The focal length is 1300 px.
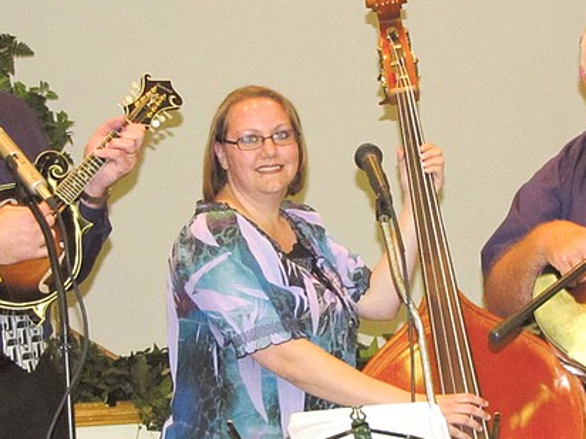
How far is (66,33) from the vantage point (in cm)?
532

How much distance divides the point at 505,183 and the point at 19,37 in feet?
6.80

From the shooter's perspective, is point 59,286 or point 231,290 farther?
point 231,290

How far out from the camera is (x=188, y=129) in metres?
5.30

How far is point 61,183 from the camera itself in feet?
9.84

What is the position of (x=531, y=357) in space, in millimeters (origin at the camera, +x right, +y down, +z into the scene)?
(548, 317, 2977)

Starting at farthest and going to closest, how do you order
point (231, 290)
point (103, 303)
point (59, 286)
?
1. point (103, 303)
2. point (231, 290)
3. point (59, 286)

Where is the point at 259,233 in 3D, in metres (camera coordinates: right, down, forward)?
(-0.08, 0.03, 3.12)

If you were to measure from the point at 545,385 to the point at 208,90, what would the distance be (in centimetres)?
270

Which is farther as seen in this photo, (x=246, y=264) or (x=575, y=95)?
(x=575, y=95)

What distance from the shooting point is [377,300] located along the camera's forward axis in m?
3.39

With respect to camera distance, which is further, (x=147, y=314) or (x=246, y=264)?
(x=147, y=314)

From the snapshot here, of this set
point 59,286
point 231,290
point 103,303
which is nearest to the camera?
point 59,286

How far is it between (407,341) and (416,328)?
53 centimetres

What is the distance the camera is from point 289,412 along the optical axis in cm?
302

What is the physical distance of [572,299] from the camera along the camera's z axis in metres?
3.24

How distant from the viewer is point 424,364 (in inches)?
96.2

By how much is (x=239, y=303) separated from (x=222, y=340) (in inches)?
4.3

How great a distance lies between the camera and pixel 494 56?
5408 mm

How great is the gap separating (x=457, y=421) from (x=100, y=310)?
2.76 meters

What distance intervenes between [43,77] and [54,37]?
0.17 meters

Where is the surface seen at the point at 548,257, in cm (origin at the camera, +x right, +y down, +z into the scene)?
(62, 9, 316)

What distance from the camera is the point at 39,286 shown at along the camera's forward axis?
2947mm
